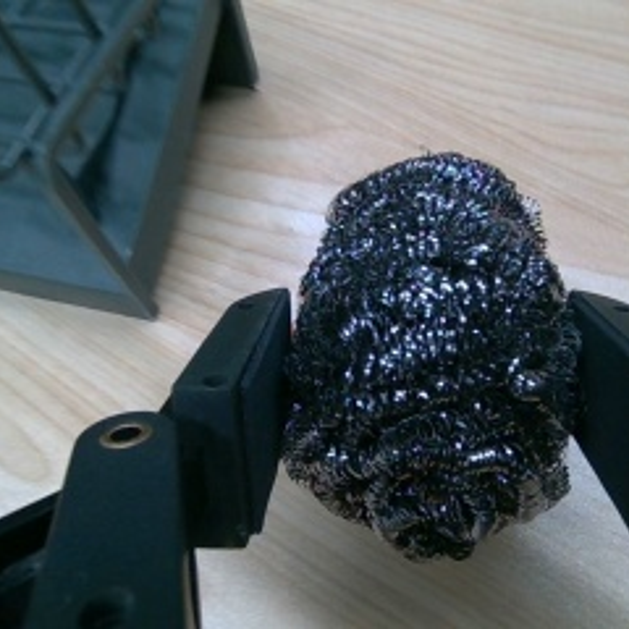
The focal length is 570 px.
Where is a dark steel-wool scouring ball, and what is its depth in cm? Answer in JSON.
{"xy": [431, 362], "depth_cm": 7.5}
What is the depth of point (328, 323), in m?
0.083
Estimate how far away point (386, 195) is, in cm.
9.3
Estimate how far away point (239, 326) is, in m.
0.087
